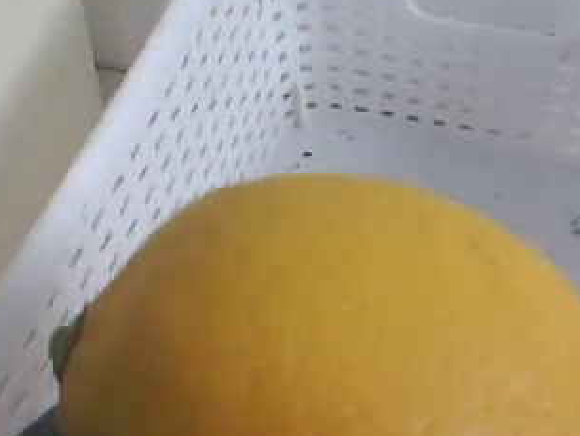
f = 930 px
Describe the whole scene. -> A smooth, rounded fruit is very close to the camera, with a small green bit at its left edge. Behind it is a plastic basket whose sides are covered in rows of small slots, and its floor looks mostly empty. A plain pale surface can be seen beyond the basket on the left.
Is the spot at pixel x=193, y=343 or is the spot at pixel x=71, y=84 the farther one from the camera? -> spot at pixel x=71, y=84
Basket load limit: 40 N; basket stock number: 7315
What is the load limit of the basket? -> 40 N
Say the depth of the lemon seen at x=343, y=400. [cm] Round it. -> 8
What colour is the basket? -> The basket is white.
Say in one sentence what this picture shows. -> A large, rounded yellow-orange fruit fills the front of the view, with a white plastic basket with slotted sides behind it.
